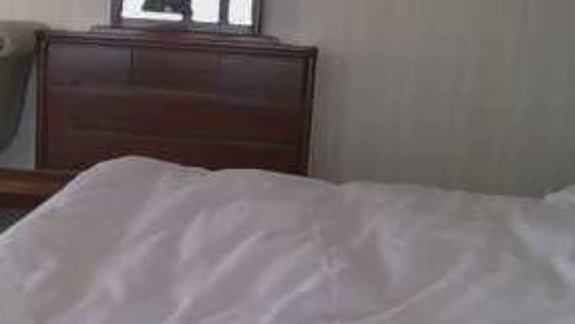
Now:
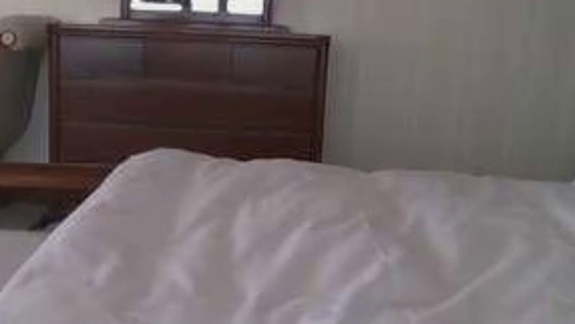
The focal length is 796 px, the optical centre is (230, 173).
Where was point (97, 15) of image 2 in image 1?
[89, 22]
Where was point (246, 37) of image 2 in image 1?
[232, 47]
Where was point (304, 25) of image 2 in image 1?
[293, 36]
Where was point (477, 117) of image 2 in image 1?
[466, 132]
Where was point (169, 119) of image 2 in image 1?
[156, 127]
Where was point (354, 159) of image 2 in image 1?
[341, 170]
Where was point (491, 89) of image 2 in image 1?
[481, 104]
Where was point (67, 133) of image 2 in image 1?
[53, 139]
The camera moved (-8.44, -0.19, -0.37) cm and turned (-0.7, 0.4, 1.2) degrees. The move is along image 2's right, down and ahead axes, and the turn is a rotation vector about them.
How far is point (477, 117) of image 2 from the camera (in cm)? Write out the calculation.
Match in image 1: (466, 132)
Lens distortion: small
Corrected for the turn = (466, 132) rotated by (0.7, -0.4, -1.2) degrees = (459, 117)
Parallax in x = 459 - 477 = -18 px
Pixels from centre = 459 - 230 = 229 px
Depth = (focal length * move right - pixels from centre * move ahead) / parallax = (796 * (-8.44) - 229 * (-0.37)) / (-18) = (-6718.24 - (-84.73)) / (-18) = -6633.51 / (-18) = 368.5 cm
